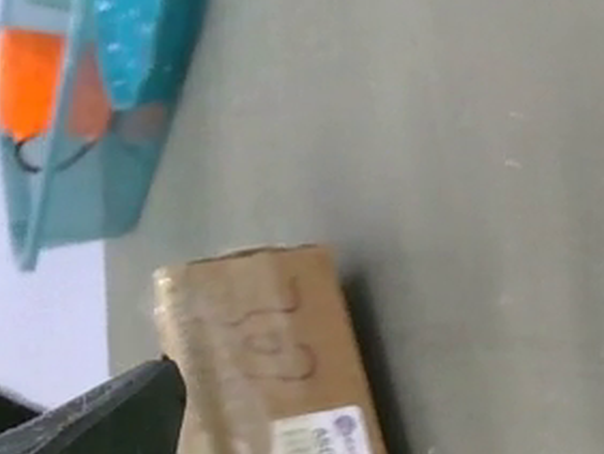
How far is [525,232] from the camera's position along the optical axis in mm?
281

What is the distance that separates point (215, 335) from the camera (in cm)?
34.7

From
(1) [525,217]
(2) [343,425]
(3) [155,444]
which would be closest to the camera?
(3) [155,444]

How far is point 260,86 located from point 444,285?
0.214m

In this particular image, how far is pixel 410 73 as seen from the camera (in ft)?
1.146

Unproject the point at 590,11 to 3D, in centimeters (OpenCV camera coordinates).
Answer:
(8.9, -6.7, 25.3)

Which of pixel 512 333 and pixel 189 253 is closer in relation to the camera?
pixel 512 333

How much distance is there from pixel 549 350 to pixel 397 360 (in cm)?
9.8

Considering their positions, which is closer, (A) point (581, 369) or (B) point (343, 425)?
(A) point (581, 369)

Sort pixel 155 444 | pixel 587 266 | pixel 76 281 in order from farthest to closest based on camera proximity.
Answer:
1. pixel 76 281
2. pixel 587 266
3. pixel 155 444

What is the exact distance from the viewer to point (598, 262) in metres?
0.249

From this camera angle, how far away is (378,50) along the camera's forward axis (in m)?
0.374

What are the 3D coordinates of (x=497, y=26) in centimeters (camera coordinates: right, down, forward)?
(7.0, -7.2, 29.6)

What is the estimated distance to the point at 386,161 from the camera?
367 mm

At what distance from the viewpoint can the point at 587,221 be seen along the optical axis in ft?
0.833

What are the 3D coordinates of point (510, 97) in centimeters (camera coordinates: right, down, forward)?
(7.3, -4.6, 29.0)

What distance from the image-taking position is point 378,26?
1.226 ft

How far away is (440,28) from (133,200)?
41.5 centimetres

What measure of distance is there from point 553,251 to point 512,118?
51 mm

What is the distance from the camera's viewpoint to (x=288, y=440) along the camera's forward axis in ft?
1.082

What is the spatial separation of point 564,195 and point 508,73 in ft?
0.172

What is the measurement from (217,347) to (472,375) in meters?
0.103
